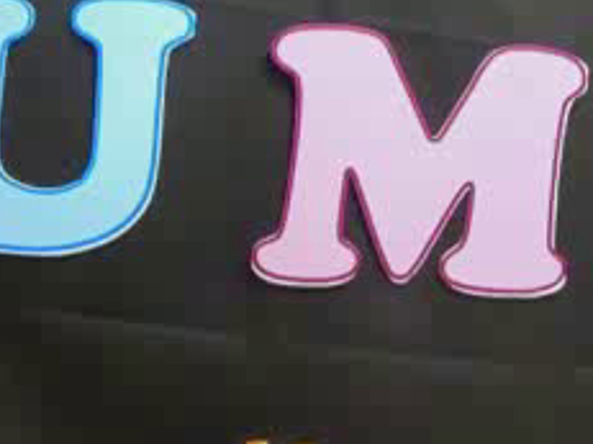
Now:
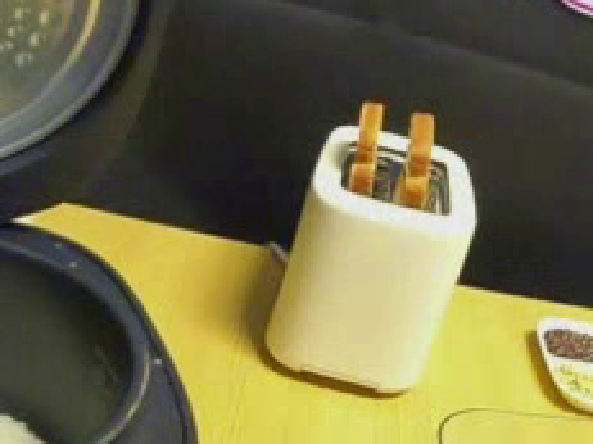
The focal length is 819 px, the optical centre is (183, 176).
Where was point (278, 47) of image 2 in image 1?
[175, 366]
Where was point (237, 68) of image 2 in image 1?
[138, 388]
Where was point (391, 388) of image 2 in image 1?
out of view
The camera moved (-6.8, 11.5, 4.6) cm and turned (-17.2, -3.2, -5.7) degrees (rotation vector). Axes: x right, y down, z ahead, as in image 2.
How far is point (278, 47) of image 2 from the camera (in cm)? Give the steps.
Match in image 1: (175, 366)
Lens distortion: too large to triangulate
Depth by eye ~ 81.1 cm
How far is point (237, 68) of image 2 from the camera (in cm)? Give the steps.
Match in image 1: (138, 388)
Lens distortion: too large to triangulate
Depth by eye ~ 82.0 cm
